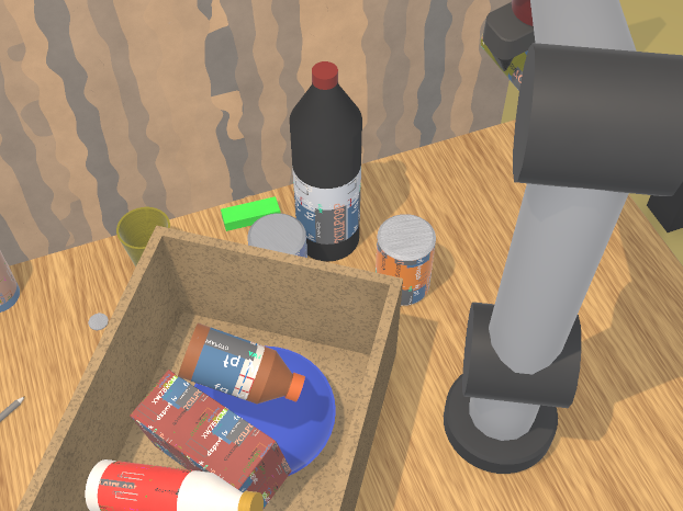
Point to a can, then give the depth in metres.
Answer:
[406,254], 1.123 metres

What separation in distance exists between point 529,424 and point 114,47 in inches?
29.30

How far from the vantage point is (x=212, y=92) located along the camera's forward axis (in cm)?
137.6

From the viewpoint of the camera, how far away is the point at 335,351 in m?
1.17

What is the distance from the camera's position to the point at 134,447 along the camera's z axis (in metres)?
1.09

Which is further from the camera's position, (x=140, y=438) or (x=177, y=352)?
(x=177, y=352)

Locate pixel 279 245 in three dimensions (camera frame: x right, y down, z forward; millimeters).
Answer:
(-78, -13, 1133)

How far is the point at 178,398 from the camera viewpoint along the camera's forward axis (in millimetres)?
978

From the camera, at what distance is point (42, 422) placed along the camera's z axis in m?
1.11

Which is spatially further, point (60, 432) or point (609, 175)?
point (60, 432)

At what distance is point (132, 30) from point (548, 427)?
754 mm

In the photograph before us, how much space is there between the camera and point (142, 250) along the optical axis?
1.18 metres

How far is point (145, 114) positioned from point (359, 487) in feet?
2.15

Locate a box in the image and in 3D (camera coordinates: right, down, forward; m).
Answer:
(210, 438), at (-0.137, 0.191, 0.948)

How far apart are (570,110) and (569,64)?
36 millimetres

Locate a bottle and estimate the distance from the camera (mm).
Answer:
[238, 367], 968 mm

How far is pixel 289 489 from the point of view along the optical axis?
3.464 ft

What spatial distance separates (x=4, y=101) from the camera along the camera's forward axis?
1.25 m

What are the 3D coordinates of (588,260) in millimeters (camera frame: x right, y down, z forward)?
(205, 4, 753)
